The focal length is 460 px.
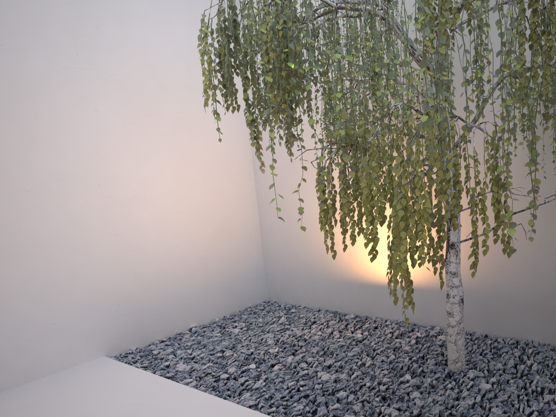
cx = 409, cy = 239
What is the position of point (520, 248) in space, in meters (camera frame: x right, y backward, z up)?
(0.75, -2.99, -0.06)

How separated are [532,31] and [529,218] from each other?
4.69ft

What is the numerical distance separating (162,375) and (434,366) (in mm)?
1780

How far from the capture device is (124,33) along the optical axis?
3.31m

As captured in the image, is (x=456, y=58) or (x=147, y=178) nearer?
(x=456, y=58)

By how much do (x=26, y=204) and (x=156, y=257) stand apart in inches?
35.5

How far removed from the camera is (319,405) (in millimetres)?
2456

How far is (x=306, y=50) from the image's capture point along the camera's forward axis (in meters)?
1.90

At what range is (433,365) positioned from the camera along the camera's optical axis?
282cm

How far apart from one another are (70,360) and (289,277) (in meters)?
1.72

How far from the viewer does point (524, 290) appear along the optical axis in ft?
9.91

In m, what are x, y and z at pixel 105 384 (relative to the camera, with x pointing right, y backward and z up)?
(-1.84, -2.82, -0.90)

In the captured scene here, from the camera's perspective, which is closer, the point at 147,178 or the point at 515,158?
the point at 515,158

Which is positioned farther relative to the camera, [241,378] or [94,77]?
[94,77]

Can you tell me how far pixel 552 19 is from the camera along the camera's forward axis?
1.61m

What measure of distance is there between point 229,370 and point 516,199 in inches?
89.0

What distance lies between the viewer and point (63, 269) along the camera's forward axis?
10.0ft

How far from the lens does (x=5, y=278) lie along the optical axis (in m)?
2.81

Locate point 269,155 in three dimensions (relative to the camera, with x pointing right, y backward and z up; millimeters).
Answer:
(-1257, -4141, 765)

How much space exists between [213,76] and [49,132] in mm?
1865

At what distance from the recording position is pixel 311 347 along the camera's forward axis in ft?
10.6

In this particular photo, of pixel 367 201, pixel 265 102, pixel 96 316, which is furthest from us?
pixel 96 316

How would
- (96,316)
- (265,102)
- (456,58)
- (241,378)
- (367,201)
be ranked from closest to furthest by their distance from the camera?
(367,201), (265,102), (241,378), (456,58), (96,316)
